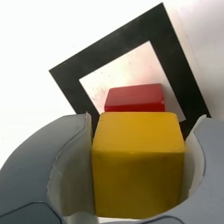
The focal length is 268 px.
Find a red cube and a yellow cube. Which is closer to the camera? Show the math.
Red cube: at (134, 99), depth ≈ 18.2 cm
Yellow cube: at (137, 163), depth ≈ 11.0 cm
Depths: 11.0 < 18.2
Answer: yellow cube
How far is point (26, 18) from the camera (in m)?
0.197
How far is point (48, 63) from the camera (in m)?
0.212
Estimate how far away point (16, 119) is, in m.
0.243
